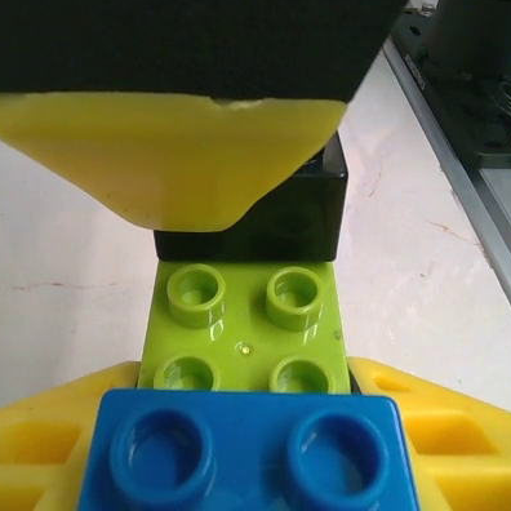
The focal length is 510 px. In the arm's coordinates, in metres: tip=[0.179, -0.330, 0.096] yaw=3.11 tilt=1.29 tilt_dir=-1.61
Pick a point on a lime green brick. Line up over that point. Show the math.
Lime green brick: pixel (247, 324)
Spot straight below the gripper: (245, 389)
Offset right in the picture ≈ 0.000 m
Offset up in the picture ≈ 0.000 m
Picture right, in the arm's axes = (cos(yaw), sin(yaw)) = (cos(3.11), sin(3.11)) = (-1.000, 0.032)
Picture up, in the arm's axes = (-sin(yaw), cos(yaw)) = (-0.032, -1.000)
Move = offset right × picture right + offset up × picture up = 0.000 × (-1.000, 0.032) + 0.000 × (-0.032, -1.000) = (0.000, 0.000) m
New position = tip + move = (0.179, -0.330) + (0.000, 0.000) = (0.179, -0.330) m
Length of the move = √(0.000² + 0.000²) = 0.000 m
Lined up before the move (within 0.02 m)? 0.000 < 0.02, so yes
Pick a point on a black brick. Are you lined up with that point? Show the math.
Black brick: pixel (269, 221)
Spot straight below the gripper: (245, 389)
Offset right in the picture ≈ 0.004 m
Offset up in the picture ≈ 0.012 m
Picture right, in the arm's axes = (cos(yaw), sin(yaw)) = (cos(3.11), sin(3.11)) = (-1.000, 0.032)
Picture up, in the arm's axes = (-sin(yaw), cos(yaw)) = (-0.032, -1.000)
Move = offset right × picture right + offset up × picture up = 0.004 × (-1.000, 0.032) + 0.012 × (-0.032, -1.000) = (-0.004, -0.012) m
New position = tip + move = (0.179, -0.330) + (-0.004, -0.012) = (0.175, -0.342) m
Length of the move = √((-0.004)² + (-0.012)²) = 0.013 m
Lined up (within 0.02 m)? 0.013 < 0.02, so yes
